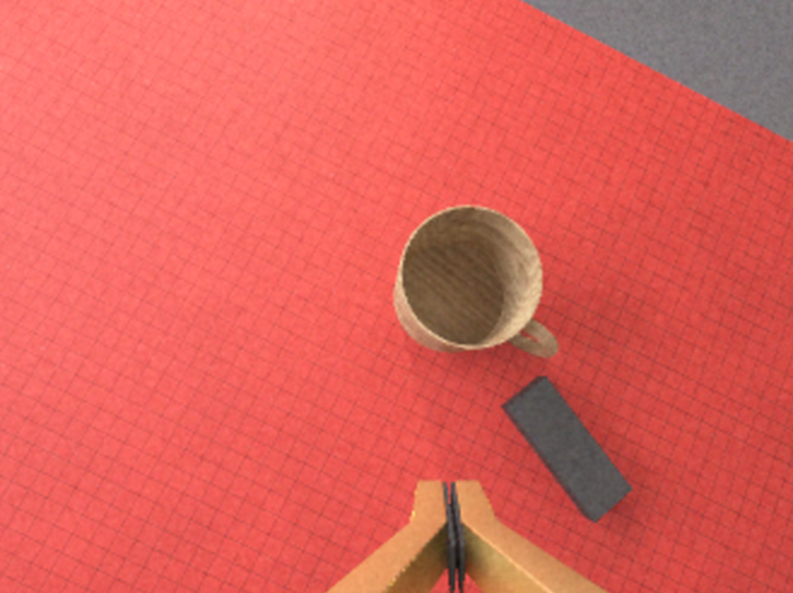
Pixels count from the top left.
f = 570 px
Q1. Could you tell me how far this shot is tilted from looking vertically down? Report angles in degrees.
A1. 10

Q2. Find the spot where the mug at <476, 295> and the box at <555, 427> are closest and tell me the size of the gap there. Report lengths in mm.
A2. 20

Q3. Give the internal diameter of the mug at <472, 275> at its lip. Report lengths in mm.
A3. 89

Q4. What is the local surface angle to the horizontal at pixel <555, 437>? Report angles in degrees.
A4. 0

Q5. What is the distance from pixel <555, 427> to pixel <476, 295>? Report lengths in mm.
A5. 115

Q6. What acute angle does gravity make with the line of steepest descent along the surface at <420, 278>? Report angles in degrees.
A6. 90

